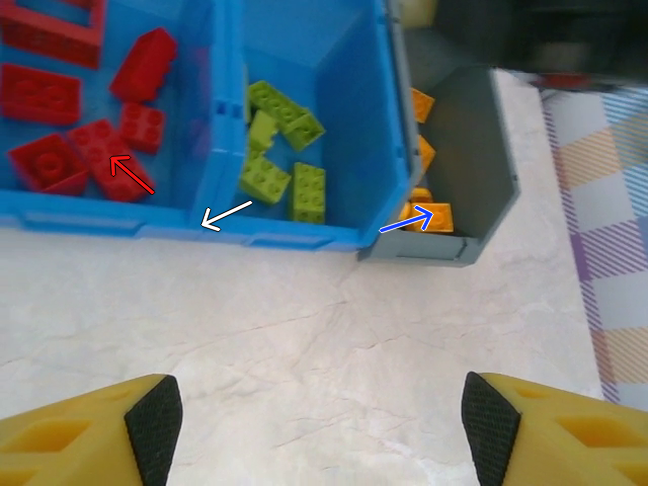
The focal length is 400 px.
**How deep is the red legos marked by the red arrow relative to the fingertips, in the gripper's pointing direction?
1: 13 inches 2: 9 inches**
2

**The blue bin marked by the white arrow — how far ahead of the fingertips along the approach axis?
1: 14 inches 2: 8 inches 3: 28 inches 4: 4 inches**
2

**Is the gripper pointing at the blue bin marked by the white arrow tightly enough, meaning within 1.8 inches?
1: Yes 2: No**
2

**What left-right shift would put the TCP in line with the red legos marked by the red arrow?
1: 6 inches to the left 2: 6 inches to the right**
1

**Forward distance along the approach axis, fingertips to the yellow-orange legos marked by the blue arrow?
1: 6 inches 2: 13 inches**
2

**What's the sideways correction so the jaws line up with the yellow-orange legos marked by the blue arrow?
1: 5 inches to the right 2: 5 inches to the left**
1

